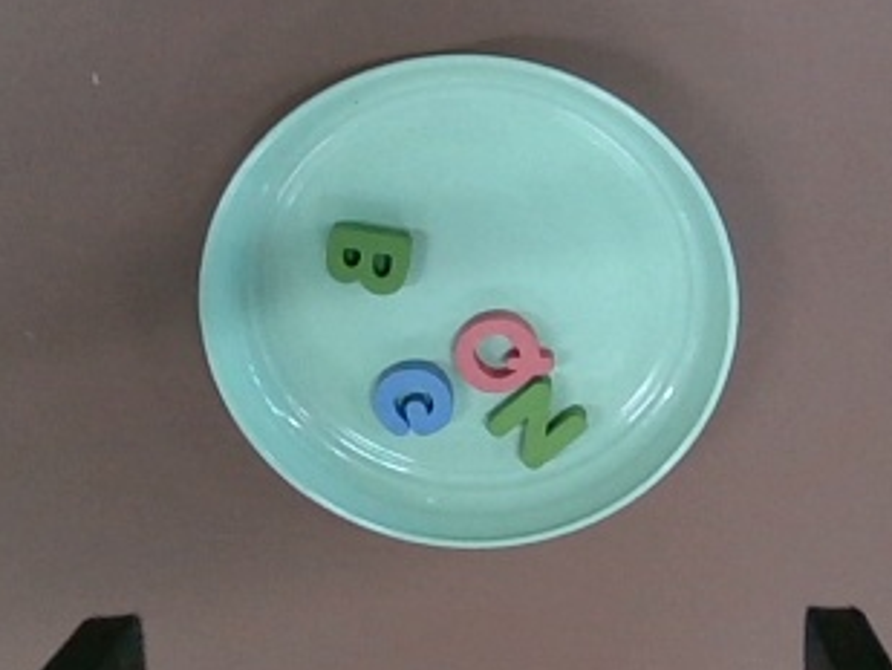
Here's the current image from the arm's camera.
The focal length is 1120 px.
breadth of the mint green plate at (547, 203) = 20 centimetres
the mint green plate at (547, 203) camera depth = 42 centimetres
